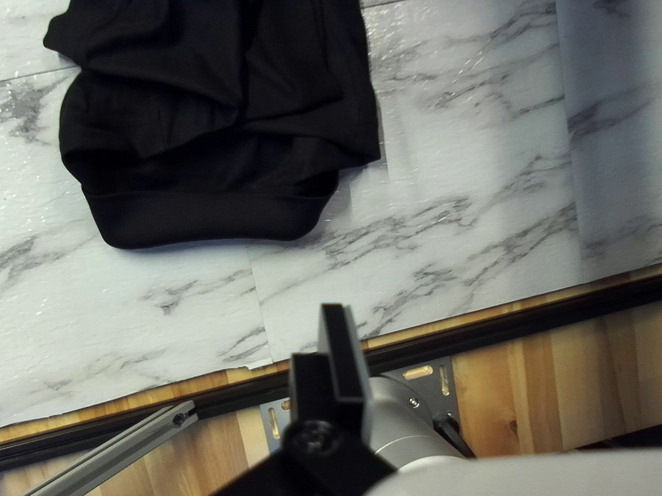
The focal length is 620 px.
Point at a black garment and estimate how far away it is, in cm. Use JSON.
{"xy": [219, 105], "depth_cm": 48.0}
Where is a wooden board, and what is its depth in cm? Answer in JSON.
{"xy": [561, 388], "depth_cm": 61.1}
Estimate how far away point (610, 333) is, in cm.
60.7
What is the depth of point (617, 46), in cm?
54.8
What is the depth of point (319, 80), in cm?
49.3
